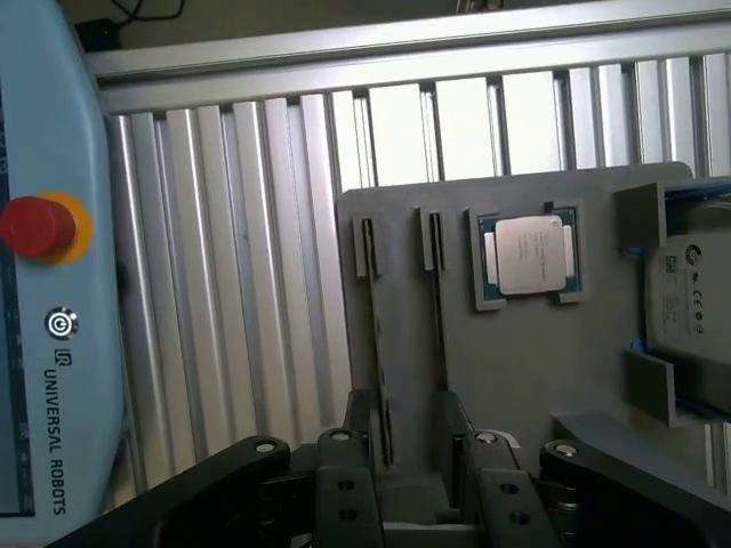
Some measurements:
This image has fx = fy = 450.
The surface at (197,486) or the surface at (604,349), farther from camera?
The surface at (604,349)

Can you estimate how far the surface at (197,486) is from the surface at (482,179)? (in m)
0.225 m

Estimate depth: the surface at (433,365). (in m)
0.266 m

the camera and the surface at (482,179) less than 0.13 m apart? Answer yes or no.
No

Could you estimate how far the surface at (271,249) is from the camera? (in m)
0.274 m

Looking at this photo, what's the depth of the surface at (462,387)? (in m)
0.266 m

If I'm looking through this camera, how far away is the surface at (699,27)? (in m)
0.266 m

